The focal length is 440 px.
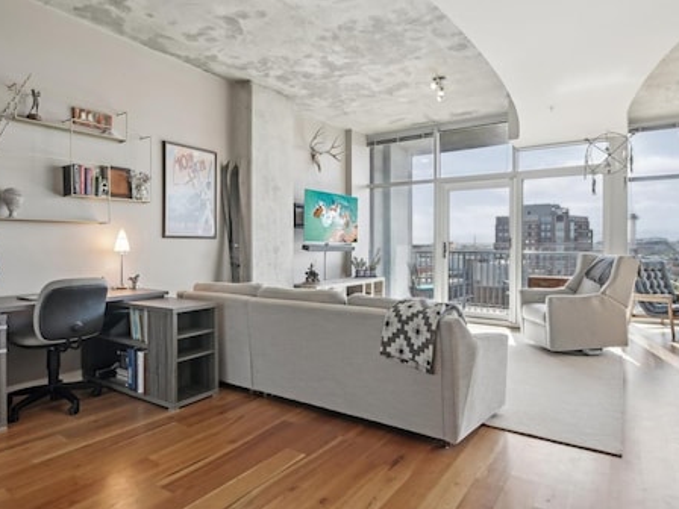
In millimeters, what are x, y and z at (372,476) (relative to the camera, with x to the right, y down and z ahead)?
(155, 1049, 2084)

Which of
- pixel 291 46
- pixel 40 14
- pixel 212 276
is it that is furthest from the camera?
pixel 212 276

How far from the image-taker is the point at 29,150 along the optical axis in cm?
327

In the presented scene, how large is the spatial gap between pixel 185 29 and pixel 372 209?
4.19 meters

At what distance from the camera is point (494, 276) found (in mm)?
6413

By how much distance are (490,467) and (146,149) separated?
3.75 m

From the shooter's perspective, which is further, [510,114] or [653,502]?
[510,114]

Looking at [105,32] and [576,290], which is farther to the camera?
[576,290]

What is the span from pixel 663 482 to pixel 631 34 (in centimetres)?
264

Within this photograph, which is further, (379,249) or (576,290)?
(379,249)

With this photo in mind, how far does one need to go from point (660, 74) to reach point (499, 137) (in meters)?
2.09

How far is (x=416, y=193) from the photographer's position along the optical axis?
6985 millimetres

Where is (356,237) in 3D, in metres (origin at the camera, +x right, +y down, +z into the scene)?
(0.27, -0.27, 6.73)

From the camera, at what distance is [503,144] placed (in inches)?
246

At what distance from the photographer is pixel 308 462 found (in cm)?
223

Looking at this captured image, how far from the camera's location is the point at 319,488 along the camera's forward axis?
199 centimetres

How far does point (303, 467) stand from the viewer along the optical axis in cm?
218

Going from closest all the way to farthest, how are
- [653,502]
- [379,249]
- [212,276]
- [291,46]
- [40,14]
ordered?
[653,502]
[40,14]
[291,46]
[212,276]
[379,249]

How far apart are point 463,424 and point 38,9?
4.11 meters

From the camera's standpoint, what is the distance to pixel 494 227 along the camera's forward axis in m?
6.36

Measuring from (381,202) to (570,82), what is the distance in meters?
3.82

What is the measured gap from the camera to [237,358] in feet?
10.7

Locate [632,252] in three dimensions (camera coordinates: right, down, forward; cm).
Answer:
(393, -3, 583)
